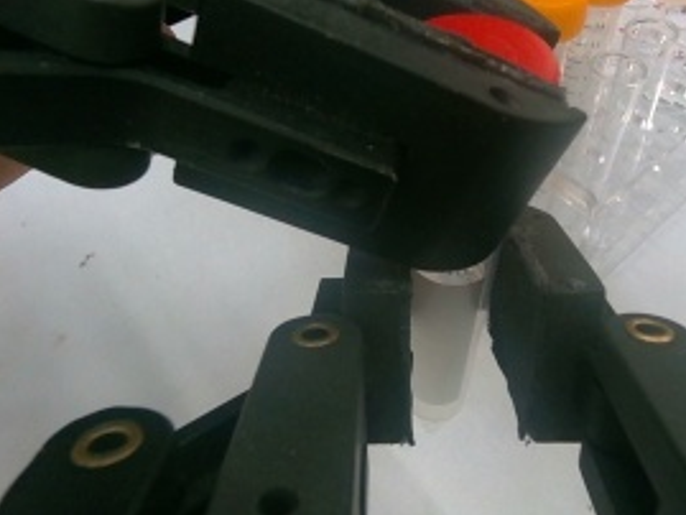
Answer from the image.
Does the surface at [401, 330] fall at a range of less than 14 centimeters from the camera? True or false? True.
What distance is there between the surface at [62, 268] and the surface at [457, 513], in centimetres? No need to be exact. 20 centimeters.
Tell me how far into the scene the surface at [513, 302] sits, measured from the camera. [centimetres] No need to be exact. 9 centimeters.
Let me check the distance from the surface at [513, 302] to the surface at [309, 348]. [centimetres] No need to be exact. 4 centimeters.
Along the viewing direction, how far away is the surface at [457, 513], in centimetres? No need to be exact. 18 centimeters.
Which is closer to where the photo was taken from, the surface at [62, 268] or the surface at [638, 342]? The surface at [638, 342].
